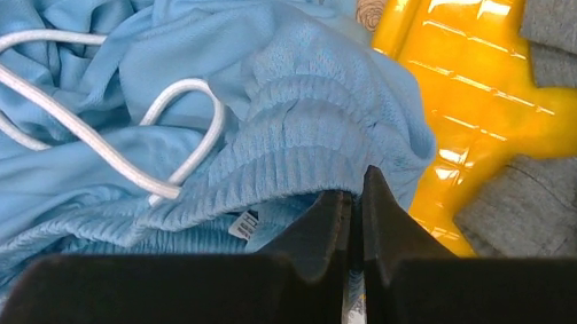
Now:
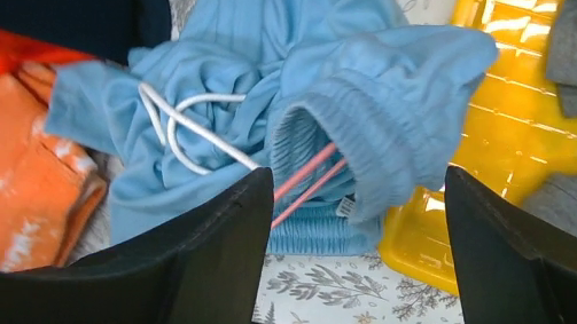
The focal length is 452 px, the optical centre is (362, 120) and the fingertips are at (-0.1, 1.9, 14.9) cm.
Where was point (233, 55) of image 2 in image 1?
out of view
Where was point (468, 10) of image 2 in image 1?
out of view
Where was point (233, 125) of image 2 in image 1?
[85, 77]
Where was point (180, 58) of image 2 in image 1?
out of view
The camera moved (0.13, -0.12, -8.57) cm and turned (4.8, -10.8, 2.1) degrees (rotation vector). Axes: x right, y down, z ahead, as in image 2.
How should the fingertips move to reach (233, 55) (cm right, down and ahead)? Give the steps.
In image 1: out of view, so can't triangulate
Depth ~ 35.2 cm
Right of the camera = (x - centre x) * depth / focal length = (233 - 362) * 35.2 / 452 = -10.0 cm
Down from the camera = (y - centre y) * depth / focal length = (55 - 120) * 35.2 / 452 = -5.1 cm
From the fingertips = (right, down, depth) - fingertips = (-10.0, -5.1, 35.2) - (-0.1, 1.9, 14.9) = (-9.9, -7.0, 20.3) cm
Between the fingers? no
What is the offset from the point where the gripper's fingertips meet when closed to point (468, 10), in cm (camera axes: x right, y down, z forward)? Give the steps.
In image 1: out of view, so can't triangulate
Depth ~ 28.6 cm
Right of the camera = (x - centre x) * depth / focal length = (468 - 362) * 28.6 / 452 = 6.7 cm
Down from the camera = (y - centre y) * depth / focal length = (10 - 120) * 28.6 / 452 = -7.0 cm
From the fingertips = (right, down, depth) - fingertips = (6.7, -7.0, 28.6) - (-0.1, 1.9, 14.9) = (6.8, -8.9, 13.7) cm
Between the fingers? no
